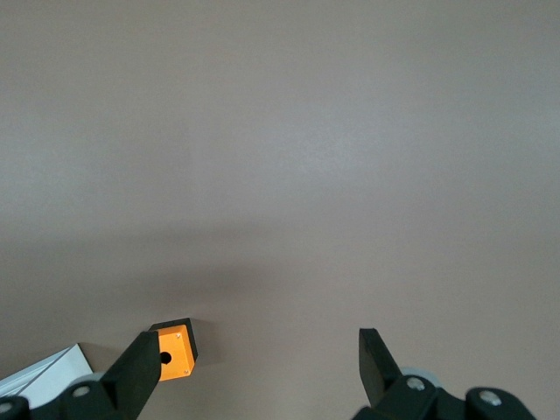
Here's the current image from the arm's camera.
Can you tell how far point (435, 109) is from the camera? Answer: ~0.596 m
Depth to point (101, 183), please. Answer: ~0.593 m
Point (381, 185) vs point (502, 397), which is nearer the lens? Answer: point (502, 397)
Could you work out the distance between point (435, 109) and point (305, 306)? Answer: ~0.423 m
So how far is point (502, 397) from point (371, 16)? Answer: ~0.627 m
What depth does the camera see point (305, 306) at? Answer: ~0.625 m
